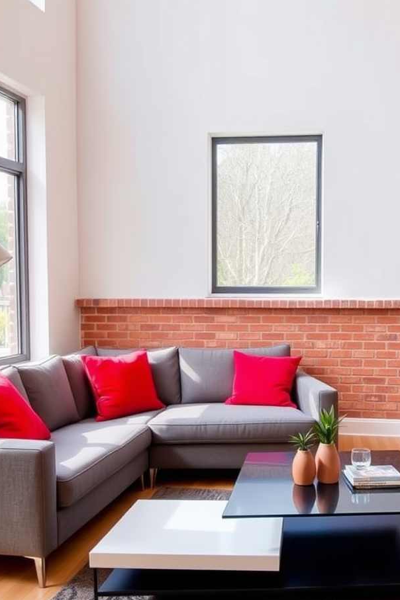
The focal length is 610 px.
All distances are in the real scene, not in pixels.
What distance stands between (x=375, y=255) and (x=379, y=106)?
46.1 inches

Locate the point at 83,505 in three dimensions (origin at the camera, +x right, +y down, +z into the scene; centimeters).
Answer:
(-56, 99, 294)

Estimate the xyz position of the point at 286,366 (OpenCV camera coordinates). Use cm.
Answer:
(62, 48, 431)

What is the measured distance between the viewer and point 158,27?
5116 millimetres

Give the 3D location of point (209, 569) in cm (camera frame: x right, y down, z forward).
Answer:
(4, 102, 228)

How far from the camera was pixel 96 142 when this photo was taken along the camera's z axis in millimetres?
5249

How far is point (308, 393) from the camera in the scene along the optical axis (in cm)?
401

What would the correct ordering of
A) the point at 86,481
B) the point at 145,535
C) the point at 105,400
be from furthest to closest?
the point at 105,400 > the point at 86,481 > the point at 145,535

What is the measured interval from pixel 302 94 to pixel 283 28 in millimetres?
550

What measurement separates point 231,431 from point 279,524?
1.21 meters

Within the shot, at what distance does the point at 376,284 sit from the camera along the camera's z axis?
15.9ft

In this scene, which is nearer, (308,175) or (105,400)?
(105,400)

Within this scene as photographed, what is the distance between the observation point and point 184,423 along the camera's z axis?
3825 millimetres

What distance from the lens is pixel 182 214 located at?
5093 millimetres

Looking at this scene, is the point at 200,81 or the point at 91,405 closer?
the point at 91,405

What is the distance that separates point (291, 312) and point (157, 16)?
2655 mm

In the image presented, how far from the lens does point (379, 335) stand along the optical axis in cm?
484

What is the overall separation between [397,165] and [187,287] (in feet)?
6.39

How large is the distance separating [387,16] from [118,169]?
246 centimetres

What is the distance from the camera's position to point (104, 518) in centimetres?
345

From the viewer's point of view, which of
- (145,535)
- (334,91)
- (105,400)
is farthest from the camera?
(334,91)

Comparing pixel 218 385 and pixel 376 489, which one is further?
pixel 218 385

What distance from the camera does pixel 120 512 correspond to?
354 cm
